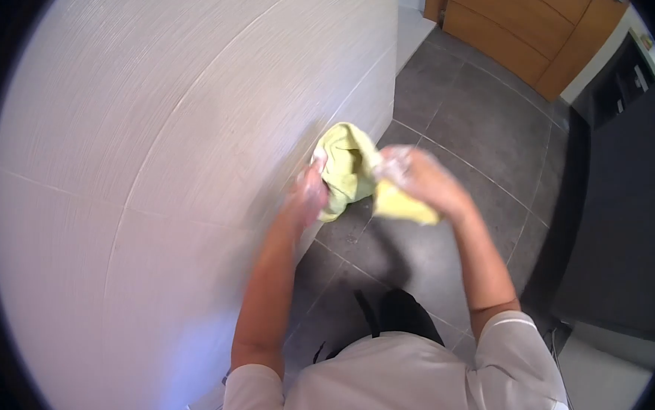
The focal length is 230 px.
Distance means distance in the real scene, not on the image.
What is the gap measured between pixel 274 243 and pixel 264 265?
0.109 feet

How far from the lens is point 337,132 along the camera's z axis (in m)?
0.346

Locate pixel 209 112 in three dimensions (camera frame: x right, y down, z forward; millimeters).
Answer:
(-134, -103, 220)

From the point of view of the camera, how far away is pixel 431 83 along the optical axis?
923 mm

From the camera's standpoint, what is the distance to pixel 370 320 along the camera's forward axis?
0.461 meters

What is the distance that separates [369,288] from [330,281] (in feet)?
0.506

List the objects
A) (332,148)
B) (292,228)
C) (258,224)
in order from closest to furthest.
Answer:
(292,228) → (332,148) → (258,224)

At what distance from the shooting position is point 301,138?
16.89 inches

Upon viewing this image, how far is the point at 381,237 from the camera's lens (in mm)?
867

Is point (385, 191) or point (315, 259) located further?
point (315, 259)

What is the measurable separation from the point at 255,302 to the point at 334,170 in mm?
232

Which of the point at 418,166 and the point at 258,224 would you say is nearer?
the point at 418,166

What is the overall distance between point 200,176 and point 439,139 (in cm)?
88.1

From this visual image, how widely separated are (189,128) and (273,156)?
183 millimetres

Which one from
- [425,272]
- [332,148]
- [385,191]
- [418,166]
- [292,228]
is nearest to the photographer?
[418,166]

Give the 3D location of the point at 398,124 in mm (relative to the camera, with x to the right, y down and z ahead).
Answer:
(299, -343, 905)

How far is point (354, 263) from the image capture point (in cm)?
87.2

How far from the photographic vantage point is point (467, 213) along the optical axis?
23.9 centimetres

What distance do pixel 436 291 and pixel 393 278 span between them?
0.189m

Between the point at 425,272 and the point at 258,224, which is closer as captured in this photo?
the point at 258,224

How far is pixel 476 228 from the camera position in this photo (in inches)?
9.55

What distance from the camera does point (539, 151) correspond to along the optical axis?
0.745m

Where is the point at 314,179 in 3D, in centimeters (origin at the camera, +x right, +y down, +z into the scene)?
(-1.8, -3.6, 32.2)
